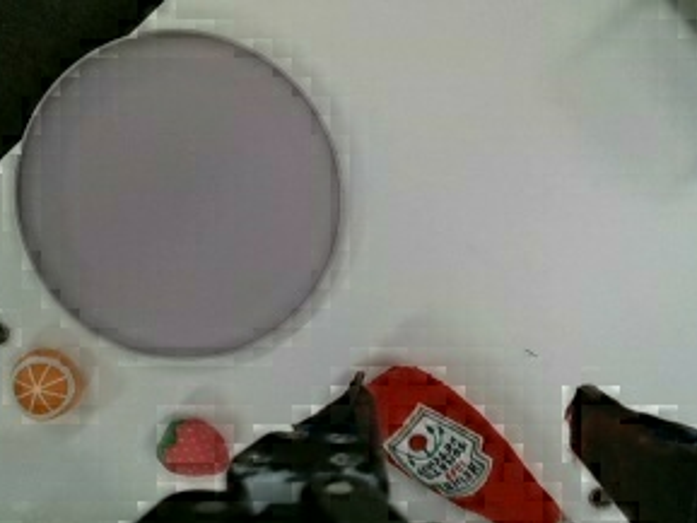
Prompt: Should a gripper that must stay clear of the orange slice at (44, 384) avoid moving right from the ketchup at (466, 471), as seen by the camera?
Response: No

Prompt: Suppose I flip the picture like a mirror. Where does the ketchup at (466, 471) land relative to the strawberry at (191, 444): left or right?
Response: Left

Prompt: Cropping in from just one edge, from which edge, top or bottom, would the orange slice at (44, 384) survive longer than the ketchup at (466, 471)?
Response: Bottom

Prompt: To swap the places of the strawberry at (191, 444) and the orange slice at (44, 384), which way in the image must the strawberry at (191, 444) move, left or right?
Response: Left

